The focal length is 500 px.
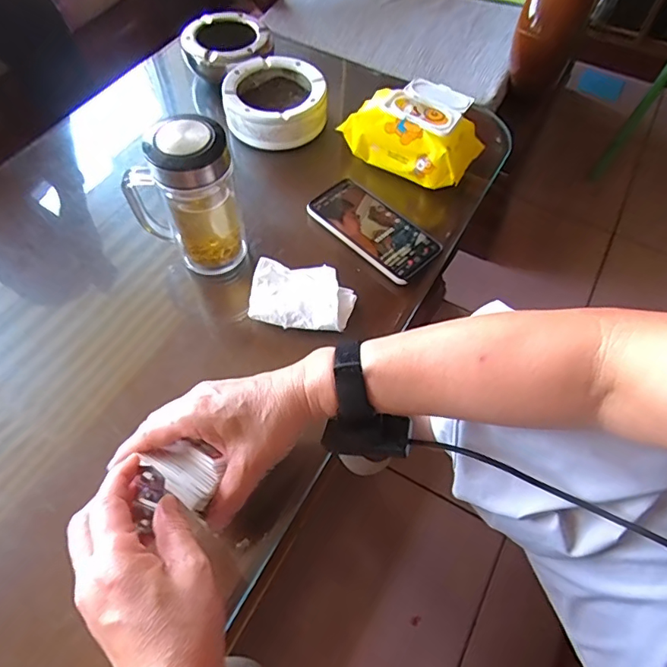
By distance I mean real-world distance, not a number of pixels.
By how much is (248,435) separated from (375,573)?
32.39 inches

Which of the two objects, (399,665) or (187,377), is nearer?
(187,377)

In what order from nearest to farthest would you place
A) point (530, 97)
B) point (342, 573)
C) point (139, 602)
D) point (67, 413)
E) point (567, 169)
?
point (139, 602) → point (67, 413) → point (530, 97) → point (342, 573) → point (567, 169)

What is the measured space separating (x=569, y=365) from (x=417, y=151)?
394mm

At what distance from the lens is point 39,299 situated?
54.9 cm

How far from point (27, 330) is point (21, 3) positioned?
686mm

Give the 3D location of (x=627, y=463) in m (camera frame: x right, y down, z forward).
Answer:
(0.217, 0.096, 0.366)

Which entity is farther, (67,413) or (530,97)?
(530,97)

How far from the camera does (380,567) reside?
1.046 metres

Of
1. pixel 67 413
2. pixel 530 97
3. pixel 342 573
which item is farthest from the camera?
pixel 342 573

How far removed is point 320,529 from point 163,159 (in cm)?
83.8

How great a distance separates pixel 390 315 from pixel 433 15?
812 mm

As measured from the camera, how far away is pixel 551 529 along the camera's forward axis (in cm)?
38.3

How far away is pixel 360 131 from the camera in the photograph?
2.086 feet

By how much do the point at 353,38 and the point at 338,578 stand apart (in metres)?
1.113

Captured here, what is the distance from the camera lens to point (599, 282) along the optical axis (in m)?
1.178

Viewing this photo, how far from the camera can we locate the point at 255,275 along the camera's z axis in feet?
1.777

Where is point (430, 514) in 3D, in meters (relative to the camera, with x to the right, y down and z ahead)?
(0.207, 0.387, 1.059)

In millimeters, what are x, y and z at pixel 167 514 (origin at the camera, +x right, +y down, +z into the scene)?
(-110, 120, 328)

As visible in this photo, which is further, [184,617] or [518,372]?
[518,372]

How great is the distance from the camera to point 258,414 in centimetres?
35.7

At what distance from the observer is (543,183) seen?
4.179ft

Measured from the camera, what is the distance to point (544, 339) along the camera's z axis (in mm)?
321
